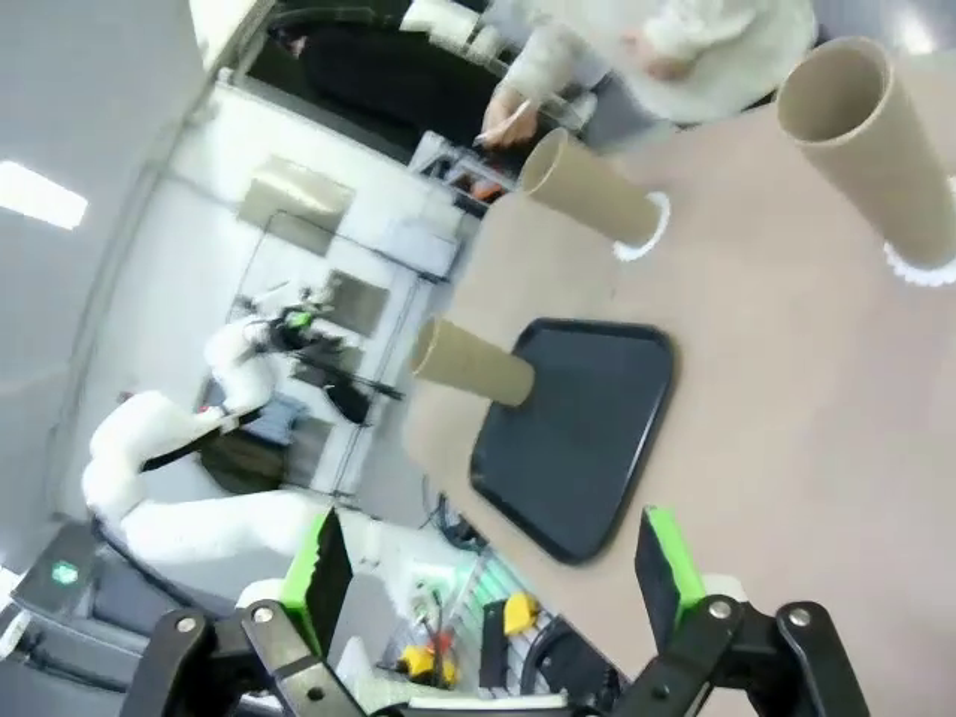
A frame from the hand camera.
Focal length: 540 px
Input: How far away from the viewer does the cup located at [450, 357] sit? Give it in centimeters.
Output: ~67.1 centimeters
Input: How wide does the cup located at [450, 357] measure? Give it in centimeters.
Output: ~6.9 centimeters
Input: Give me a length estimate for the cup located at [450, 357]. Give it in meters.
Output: ~0.167 meters
